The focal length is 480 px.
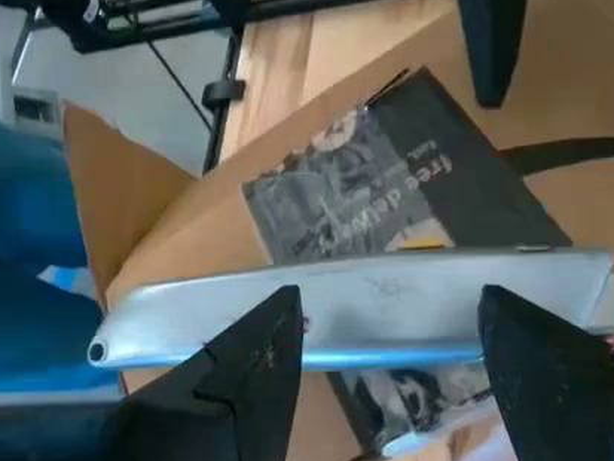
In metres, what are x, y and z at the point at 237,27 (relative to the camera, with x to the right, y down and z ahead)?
(-0.086, -0.255, 0.610)

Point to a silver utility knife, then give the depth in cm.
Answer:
[357,317], 13.0 cm

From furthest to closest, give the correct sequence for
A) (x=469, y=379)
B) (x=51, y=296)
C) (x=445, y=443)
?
(x=51, y=296), (x=445, y=443), (x=469, y=379)

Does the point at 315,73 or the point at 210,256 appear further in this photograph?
the point at 315,73

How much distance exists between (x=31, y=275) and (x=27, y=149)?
0.704 ft

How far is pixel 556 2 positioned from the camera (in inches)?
5.96

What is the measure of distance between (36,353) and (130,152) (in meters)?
0.725

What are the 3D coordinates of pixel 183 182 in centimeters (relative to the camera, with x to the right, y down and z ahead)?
(-7.0, -2.8, 28.4)

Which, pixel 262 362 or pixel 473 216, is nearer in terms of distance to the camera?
pixel 262 362

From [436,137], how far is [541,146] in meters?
0.033

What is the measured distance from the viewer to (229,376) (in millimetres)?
69

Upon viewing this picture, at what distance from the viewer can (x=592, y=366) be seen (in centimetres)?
6.7

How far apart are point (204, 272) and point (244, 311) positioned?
0.152 ft

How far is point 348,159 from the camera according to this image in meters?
0.167

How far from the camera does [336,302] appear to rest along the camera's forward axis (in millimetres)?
133

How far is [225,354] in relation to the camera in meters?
0.076

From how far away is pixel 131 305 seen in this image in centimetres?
16.0

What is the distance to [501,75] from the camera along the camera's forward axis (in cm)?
12.8
